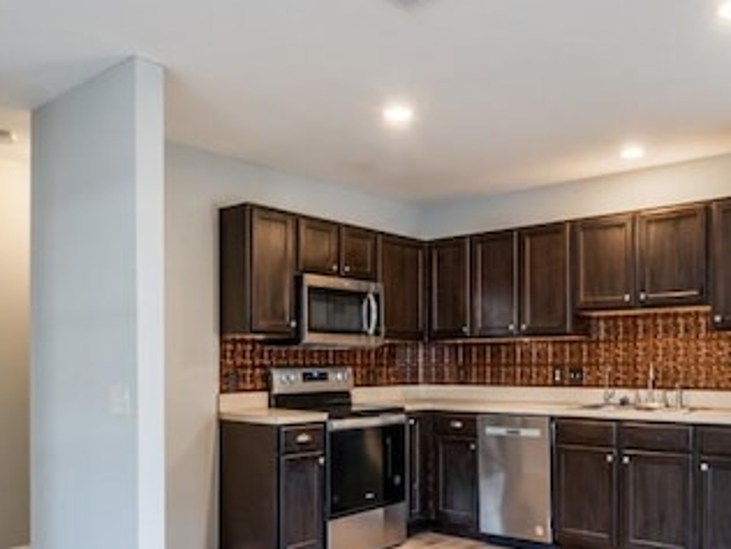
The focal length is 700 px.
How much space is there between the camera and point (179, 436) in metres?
4.44

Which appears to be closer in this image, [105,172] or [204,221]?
[105,172]

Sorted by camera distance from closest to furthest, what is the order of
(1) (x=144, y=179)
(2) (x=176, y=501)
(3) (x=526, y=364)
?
1. (1) (x=144, y=179)
2. (2) (x=176, y=501)
3. (3) (x=526, y=364)

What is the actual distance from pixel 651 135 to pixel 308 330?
2456 mm

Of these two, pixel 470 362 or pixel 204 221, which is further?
pixel 470 362

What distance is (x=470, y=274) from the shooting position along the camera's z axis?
5.43 m

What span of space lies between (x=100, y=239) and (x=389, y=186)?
246cm

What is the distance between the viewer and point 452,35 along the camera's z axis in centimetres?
298

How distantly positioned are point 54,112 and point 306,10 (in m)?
1.76

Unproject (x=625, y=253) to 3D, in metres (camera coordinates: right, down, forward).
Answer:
(1.73, -0.14, 4.51)

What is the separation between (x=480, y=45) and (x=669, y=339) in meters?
2.57

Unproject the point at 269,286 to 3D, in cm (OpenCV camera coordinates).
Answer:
(-57, 9, 462)

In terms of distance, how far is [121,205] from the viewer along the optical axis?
11.3 feet

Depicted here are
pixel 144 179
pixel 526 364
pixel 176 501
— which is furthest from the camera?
pixel 526 364

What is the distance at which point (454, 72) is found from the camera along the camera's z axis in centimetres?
335

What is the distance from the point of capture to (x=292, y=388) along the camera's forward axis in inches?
199

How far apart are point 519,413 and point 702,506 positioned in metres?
1.35

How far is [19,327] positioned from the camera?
519cm

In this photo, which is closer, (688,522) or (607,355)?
(688,522)

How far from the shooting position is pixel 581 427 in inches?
168

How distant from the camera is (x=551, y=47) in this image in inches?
119

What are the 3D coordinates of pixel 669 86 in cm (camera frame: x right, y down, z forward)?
(148, -90, 333)

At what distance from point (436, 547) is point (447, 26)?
11.0 ft
